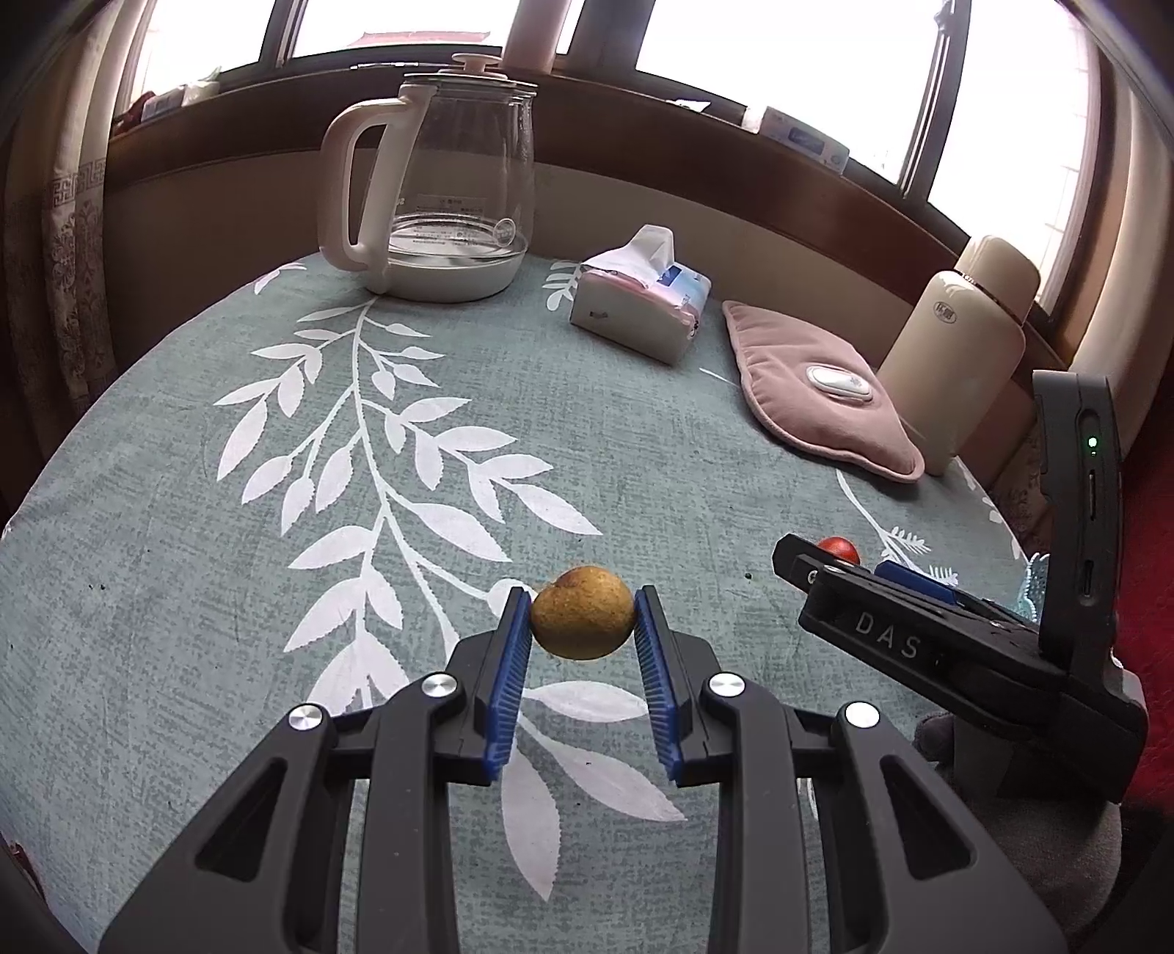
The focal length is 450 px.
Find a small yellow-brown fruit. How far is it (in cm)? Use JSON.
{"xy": [585, 614], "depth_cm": 10.9}
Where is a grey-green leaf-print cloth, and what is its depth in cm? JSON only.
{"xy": [320, 488], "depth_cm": 17.1}
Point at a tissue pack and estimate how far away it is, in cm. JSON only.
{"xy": [642, 299], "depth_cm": 31.2}
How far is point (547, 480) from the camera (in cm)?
21.3
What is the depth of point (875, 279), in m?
0.492
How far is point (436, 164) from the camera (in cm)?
27.4
